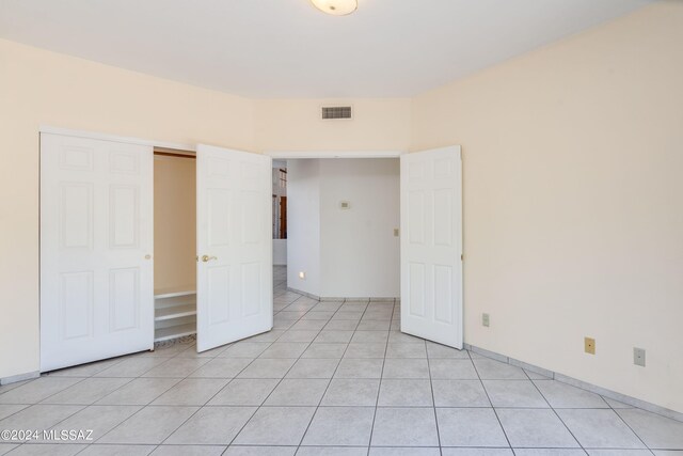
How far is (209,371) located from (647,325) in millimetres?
3356

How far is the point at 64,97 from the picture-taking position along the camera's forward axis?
2.89 meters

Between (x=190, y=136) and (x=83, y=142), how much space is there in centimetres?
94

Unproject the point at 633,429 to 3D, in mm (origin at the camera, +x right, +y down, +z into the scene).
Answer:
(1796, 1241, 2027)

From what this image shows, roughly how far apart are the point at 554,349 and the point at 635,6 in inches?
100

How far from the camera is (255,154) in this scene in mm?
3738

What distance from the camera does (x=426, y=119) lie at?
3717mm

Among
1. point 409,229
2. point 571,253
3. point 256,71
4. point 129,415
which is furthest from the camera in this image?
point 409,229

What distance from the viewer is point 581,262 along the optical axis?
8.39 feet

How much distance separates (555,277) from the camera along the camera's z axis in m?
2.70

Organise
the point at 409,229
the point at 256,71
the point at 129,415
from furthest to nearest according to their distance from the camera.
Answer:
the point at 409,229 → the point at 256,71 → the point at 129,415

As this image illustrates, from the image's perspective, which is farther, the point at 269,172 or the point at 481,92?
the point at 269,172

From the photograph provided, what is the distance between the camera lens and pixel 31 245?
273cm

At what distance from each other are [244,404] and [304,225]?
11.9 ft

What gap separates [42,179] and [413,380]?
3517mm

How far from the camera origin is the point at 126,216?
320 centimetres

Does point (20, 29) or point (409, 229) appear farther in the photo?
point (409, 229)

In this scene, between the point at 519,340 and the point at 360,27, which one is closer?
the point at 360,27

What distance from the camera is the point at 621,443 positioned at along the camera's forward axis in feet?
6.21

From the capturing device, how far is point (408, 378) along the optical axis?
2715 mm

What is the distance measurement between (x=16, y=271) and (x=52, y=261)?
0.23 metres

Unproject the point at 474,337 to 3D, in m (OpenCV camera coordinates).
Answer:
(1.33, 1.10, 3.30)

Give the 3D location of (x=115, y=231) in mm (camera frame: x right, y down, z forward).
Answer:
(-2151, 31, 3139)
